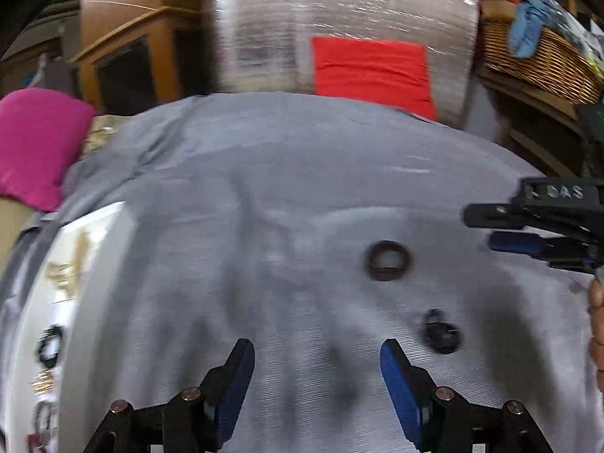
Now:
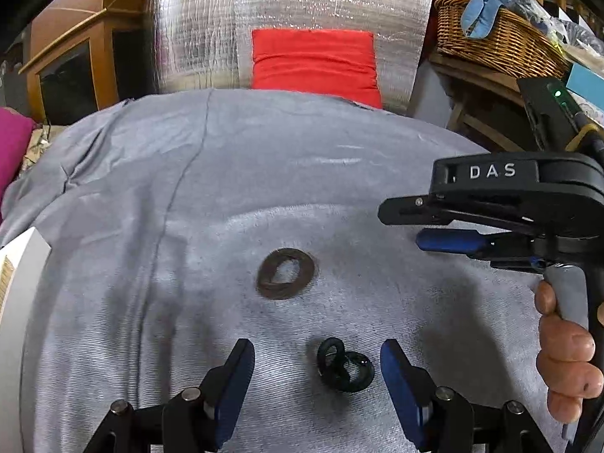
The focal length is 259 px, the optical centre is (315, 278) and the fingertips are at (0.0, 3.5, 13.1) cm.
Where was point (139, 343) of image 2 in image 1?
[258, 312]
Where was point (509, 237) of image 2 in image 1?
[565, 241]
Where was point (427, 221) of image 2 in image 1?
[506, 225]
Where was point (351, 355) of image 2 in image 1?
[444, 326]
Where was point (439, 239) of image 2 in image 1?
[508, 241]
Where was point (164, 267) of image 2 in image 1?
[271, 249]
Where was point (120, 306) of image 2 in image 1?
[233, 279]
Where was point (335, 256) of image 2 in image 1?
[426, 249]
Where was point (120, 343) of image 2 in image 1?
[238, 311]
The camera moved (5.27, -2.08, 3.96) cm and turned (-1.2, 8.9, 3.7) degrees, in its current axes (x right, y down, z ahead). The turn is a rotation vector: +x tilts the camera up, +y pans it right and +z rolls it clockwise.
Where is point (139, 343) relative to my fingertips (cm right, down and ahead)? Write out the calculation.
Match in image 1: (258, 312)
Lens distortion: too large to triangulate
Estimated depth ~ 14.8 cm
Right of the camera ~ -12.5 cm
Down from the camera ~ 4.7 cm
Offset = (right, down, depth) - fingertips = (-12.5, 4.7, 14.8) - (0.0, 3.5, 13.1) = (-12.5, 1.2, 1.7) cm
Is that point where the fingertips would close? no
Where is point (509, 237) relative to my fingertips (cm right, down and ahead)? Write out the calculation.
Match in image 1: (565, 241)
Lens distortion: too large to triangulate
Estimated depth ~ 14.5 cm
Right of the camera ~ 13.9 cm
Down from the camera ~ -2.9 cm
Offset = (right, down, depth) - fingertips = (13.9, -2.9, 14.5) - (0.0, 3.5, 13.1) = (13.9, -6.4, 1.4) cm
Is that point where the fingertips would close? no
